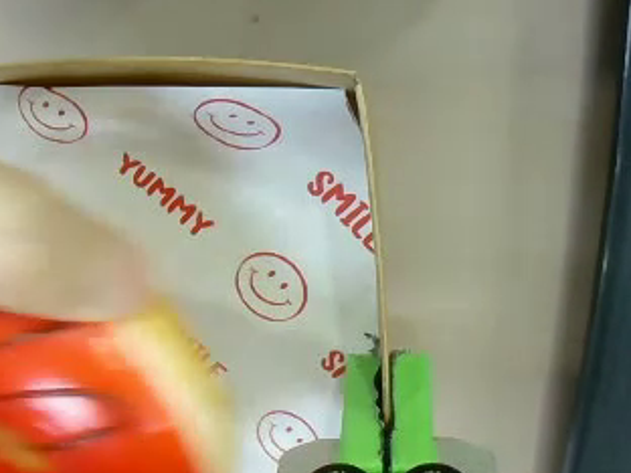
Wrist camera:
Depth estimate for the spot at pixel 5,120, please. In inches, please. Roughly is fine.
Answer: Approximately 6 in
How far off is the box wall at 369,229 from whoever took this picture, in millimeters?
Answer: Approximately 139 mm
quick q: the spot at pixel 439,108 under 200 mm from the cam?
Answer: No
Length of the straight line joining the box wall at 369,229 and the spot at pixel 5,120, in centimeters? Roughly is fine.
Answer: Approximately 8 cm
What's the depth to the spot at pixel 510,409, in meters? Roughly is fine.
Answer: Approximately 0.35 m
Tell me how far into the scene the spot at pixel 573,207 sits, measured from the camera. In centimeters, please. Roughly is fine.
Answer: Approximately 30 cm
